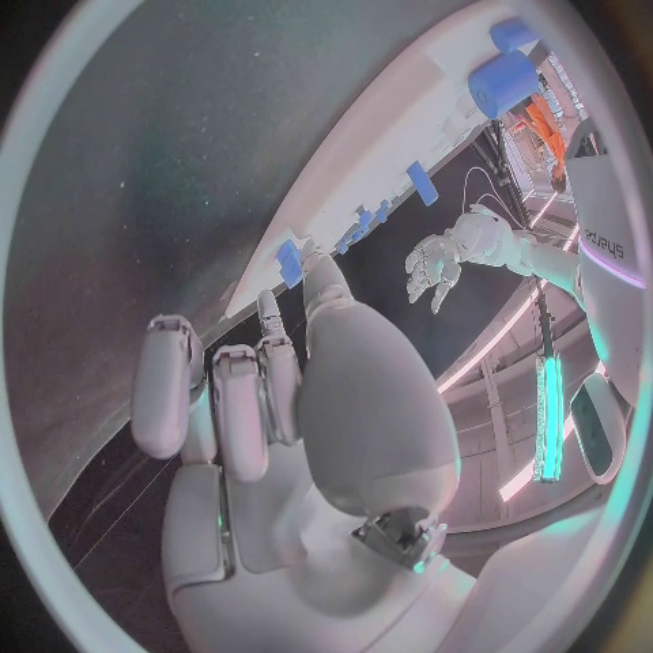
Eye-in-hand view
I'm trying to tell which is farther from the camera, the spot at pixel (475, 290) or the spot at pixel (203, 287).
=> Probably the spot at pixel (475, 290).
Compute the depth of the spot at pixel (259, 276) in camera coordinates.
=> 16.1 centimetres.
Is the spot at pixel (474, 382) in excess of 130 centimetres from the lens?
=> Yes.
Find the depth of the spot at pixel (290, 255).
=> Somewhere near 13.0 centimetres.
